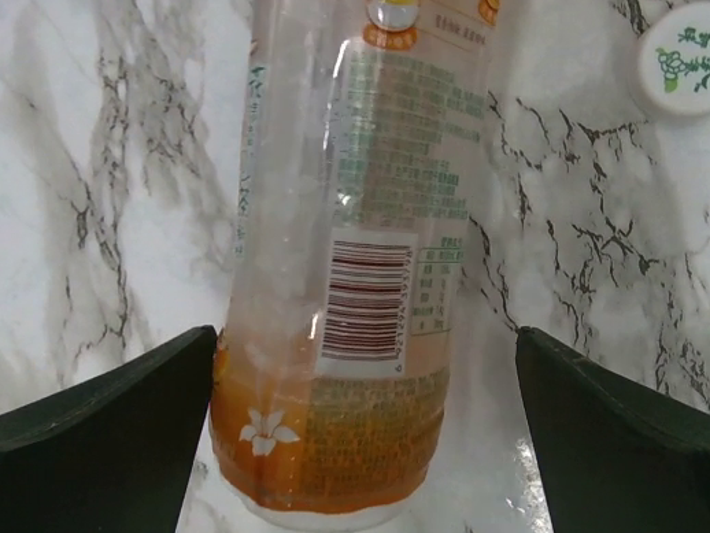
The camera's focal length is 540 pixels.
Out of point x=331, y=73 and point x=15, y=88, closest to the camera is point x=331, y=73.
The range from the camera to point x=54, y=271 is 21.5 cm.
The straight-line distance between point x=158, y=351 and point x=54, y=271 is 12.0 cm.
From where the picture was taken, point x=180, y=393 is about 12.0 cm away.
The segment joining point x=3, y=71 and point x=331, y=73 has a length of 16.7 cm.
The distance between the lens and point x=3, y=71 is 21.0 cm.
Depth comparison of point x=158, y=351 and point x=655, y=440: the farther is point x=158, y=351.
